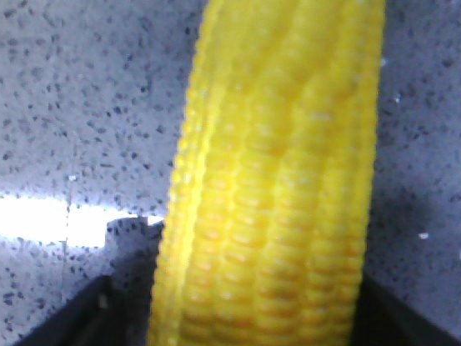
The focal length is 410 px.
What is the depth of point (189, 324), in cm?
8.8
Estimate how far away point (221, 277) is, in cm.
8.7
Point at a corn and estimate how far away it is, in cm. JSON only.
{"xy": [258, 271], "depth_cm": 8.6}
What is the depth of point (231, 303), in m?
0.09
